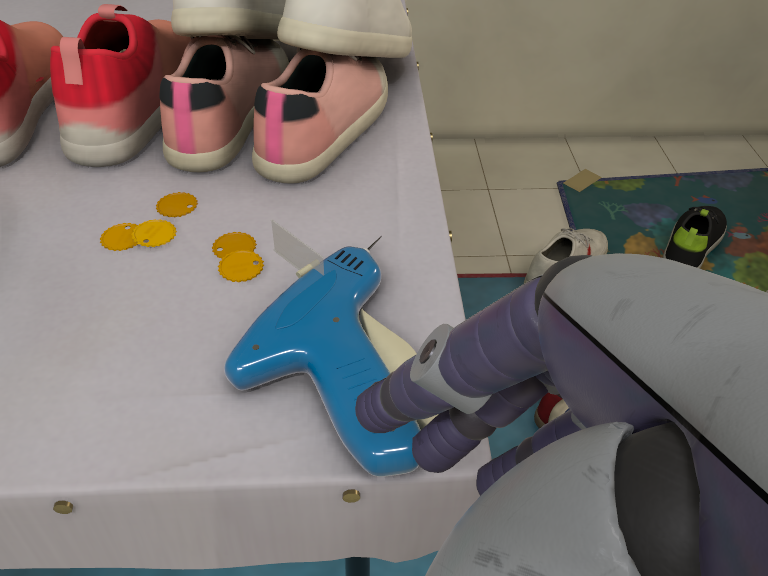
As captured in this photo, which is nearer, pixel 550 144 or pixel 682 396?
pixel 682 396

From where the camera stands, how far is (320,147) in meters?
0.523

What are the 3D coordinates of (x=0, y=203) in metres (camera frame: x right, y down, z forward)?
(-0.276, -0.061, 0.504)

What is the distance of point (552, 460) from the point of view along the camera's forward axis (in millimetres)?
85

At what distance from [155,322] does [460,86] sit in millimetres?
1409

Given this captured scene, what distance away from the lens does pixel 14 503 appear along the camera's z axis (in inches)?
13.49

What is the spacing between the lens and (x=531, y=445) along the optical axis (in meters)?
0.210

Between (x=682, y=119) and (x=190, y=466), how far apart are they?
1.758 metres

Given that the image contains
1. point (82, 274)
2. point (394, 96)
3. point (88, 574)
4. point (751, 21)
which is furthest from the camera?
point (751, 21)

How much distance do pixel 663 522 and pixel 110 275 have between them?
43.1 cm

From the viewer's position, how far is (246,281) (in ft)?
1.474

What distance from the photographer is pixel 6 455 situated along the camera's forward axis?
353 mm

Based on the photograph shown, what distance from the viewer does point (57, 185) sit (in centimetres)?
52.1

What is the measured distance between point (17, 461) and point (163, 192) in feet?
0.754

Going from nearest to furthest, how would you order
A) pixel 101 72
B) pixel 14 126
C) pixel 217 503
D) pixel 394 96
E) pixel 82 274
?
pixel 217 503
pixel 82 274
pixel 101 72
pixel 14 126
pixel 394 96

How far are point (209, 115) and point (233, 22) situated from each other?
2.88 inches

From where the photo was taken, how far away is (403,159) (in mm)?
554

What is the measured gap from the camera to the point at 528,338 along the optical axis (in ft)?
0.470

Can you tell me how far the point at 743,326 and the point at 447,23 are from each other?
162.3cm

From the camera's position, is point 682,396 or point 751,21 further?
point 751,21

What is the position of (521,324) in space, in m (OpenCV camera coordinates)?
(0.028, 0.007, 0.144)

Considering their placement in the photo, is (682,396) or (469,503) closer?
(682,396)

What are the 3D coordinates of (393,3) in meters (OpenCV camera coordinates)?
(0.008, -0.230, 0.567)
